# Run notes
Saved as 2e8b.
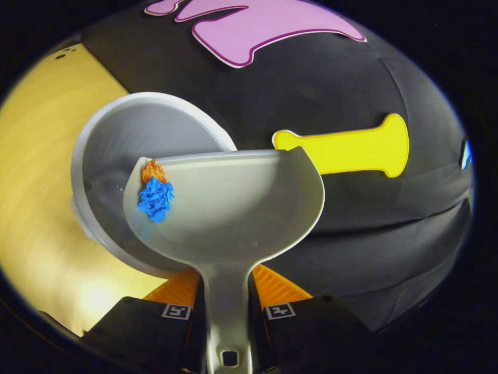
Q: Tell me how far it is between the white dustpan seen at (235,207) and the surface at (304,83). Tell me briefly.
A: Roughly 39.9 centimeters.
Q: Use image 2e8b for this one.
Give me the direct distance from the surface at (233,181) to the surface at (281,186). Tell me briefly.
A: They're about 5.6 centimeters apart.
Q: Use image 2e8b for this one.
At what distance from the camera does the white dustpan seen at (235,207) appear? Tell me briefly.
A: 17.8 centimeters from the camera.
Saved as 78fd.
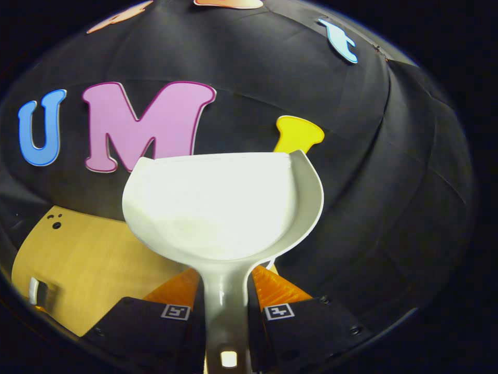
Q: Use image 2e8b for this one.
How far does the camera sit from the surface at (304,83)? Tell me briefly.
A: It's roughly 33.6 centimeters from the lens.
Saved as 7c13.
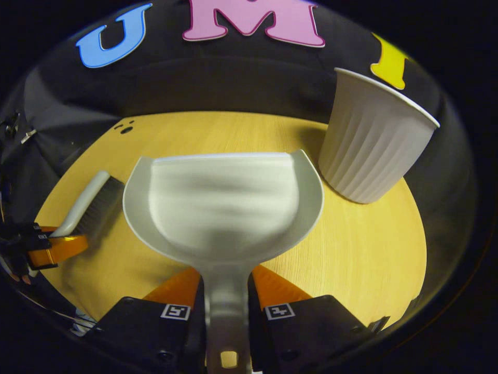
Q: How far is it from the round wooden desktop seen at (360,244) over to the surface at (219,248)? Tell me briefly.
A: I get 21.9 centimeters.
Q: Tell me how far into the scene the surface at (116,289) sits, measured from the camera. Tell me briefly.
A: That's 13.2 centimeters.
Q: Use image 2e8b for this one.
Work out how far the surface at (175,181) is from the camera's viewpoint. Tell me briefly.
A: About 17.7 centimeters from the camera.
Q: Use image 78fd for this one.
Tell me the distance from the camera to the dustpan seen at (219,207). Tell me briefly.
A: Somewhere near 17.5 centimeters.
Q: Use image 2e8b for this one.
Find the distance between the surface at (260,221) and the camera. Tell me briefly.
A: Depth: 17.4 centimeters.
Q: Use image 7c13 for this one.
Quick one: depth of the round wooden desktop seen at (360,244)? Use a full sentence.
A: The camera is 20.7 centimeters from the round wooden desktop seen at (360,244).
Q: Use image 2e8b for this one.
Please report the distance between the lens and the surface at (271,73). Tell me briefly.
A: I'd say 33.4 centimeters.
